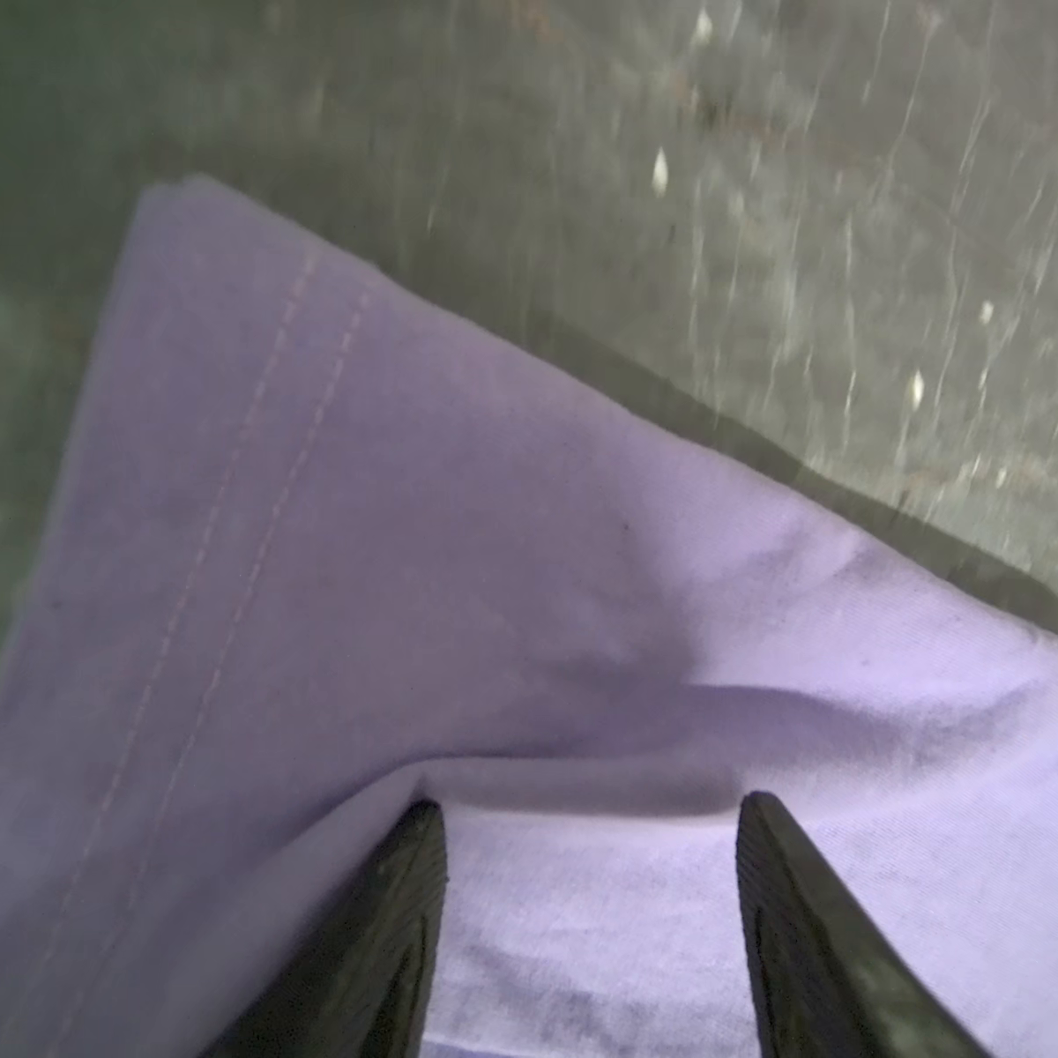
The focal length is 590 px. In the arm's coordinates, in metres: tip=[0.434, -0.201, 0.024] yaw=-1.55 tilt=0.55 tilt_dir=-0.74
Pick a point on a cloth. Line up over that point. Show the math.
Cloth: at (394, 578)
Going straight down, the gripper lands at: (558, 805)
Offset right in the picture ≈ -0.027 m
Offset up in the picture ≈ 0.041 m
Picture right, in the arm's axes = (cos(yaw), sin(yaw)) = (cos(-1.55), sin(-1.55)) = (0.021, -1.000)
Picture up, in the arm's axes = (-sin(yaw), cos(yaw)) = (1.000, 0.021)
Move = offset right × picture right + offset up × picture up = -0.027 × (0.021, -1.000) + 0.041 × (1.000, 0.021) = (0.040, 0.028) m
New position = tip + move = (0.434, -0.201) + (0.040, 0.028) = (0.474, -0.173) m
Distance to move = √(0.040² + 0.028²) = 0.049 m
Lined up before the move (within 0.02 m)? 0.049 ≥ 0.02, so no
